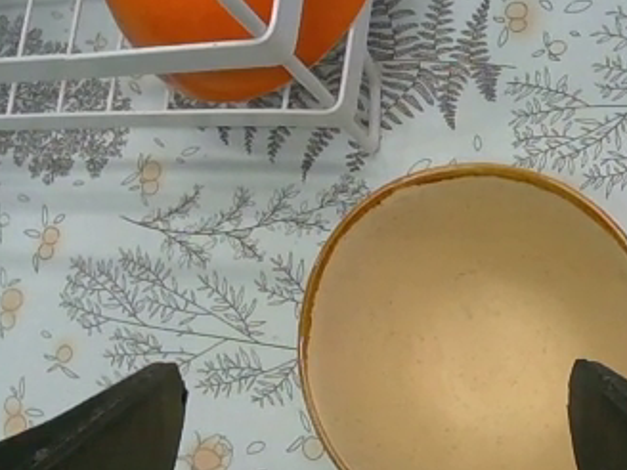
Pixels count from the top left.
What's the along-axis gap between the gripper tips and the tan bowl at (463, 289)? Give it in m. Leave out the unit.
0.082

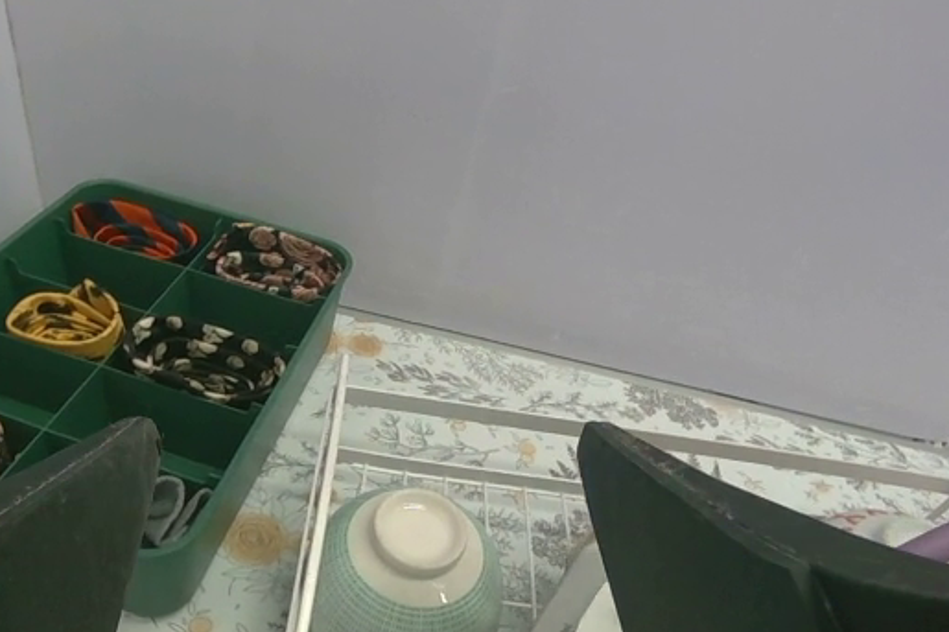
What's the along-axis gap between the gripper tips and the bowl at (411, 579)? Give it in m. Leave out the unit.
0.057

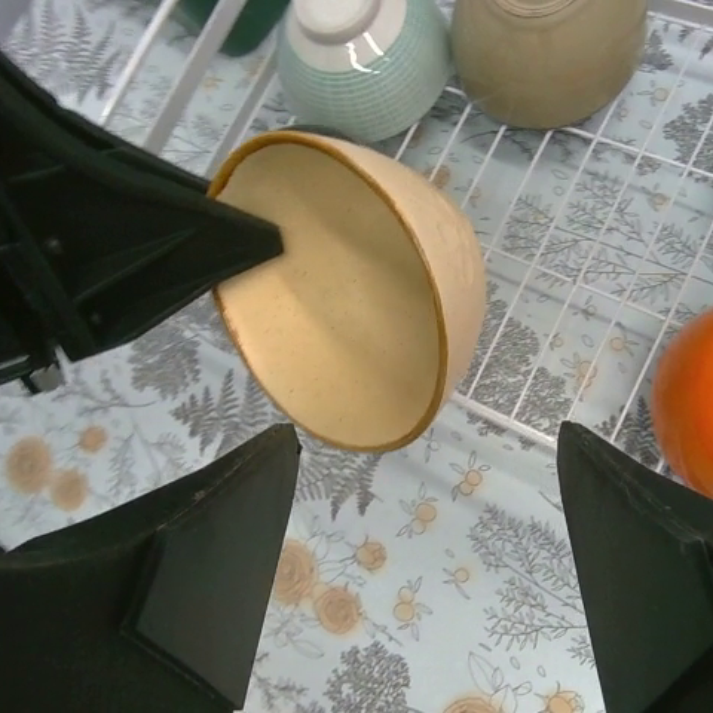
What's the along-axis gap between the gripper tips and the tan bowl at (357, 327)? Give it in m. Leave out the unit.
0.086

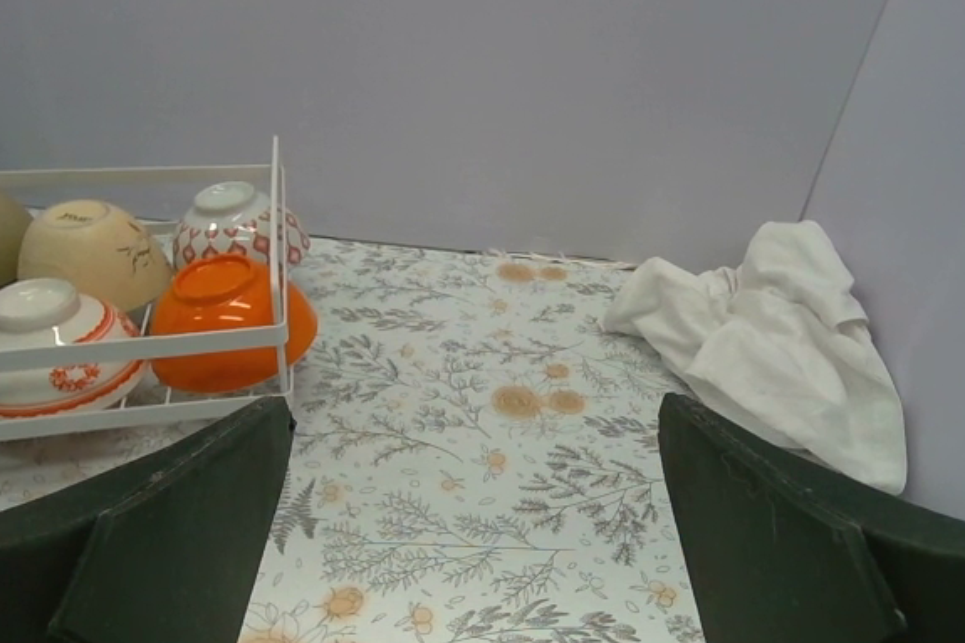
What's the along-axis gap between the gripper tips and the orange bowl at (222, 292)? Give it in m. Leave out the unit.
0.209

